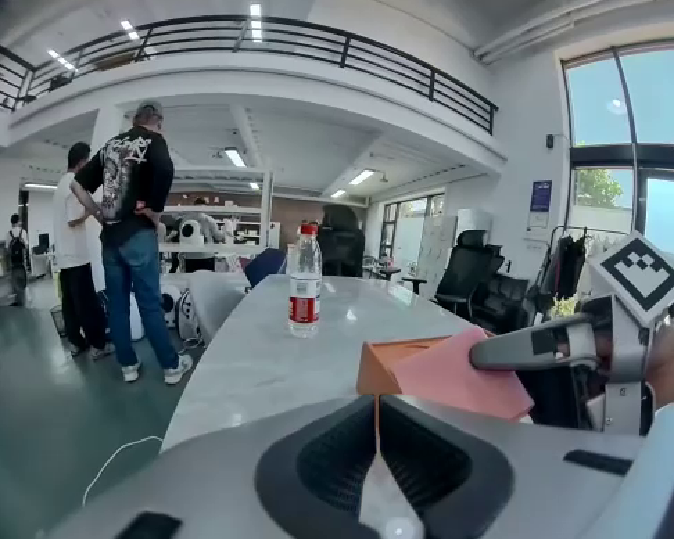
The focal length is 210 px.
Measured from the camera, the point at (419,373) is 7.0 inches away.
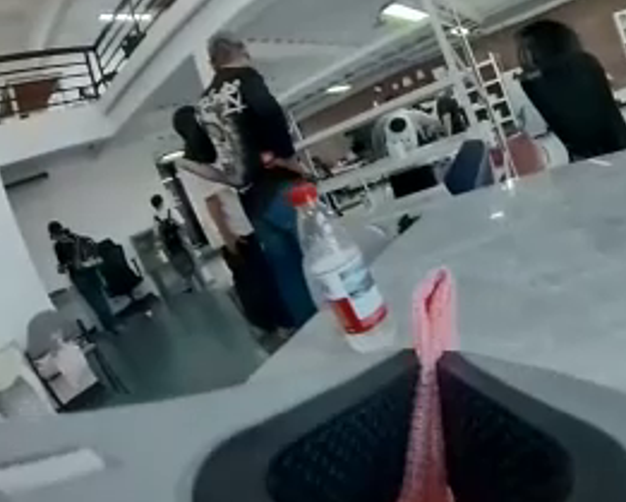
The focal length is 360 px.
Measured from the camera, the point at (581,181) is 24.1 inches away.
